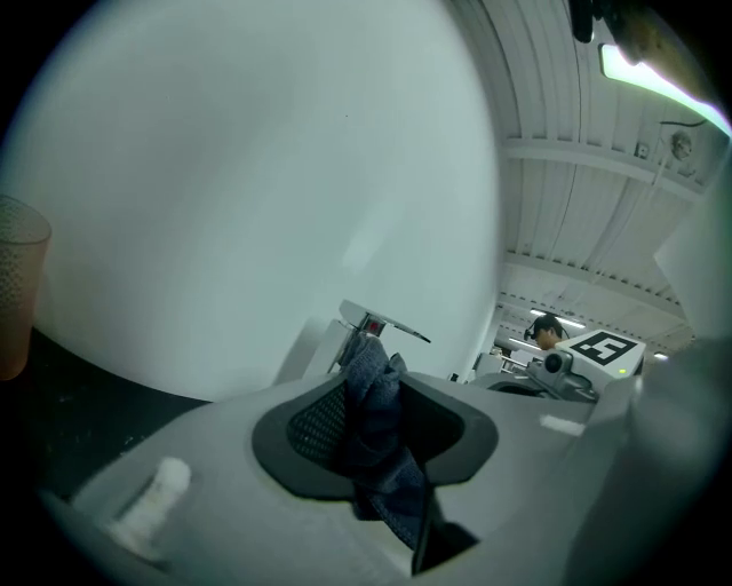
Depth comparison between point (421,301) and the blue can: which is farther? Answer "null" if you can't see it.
null
cloth visible? Yes or no?
Yes
At what distance from the camera does point (284,206) appear?
152 mm
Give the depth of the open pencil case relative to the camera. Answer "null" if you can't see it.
null
Tell me which of point (500,365) and point (323,244) is more distant from the lens.
Point (500,365)
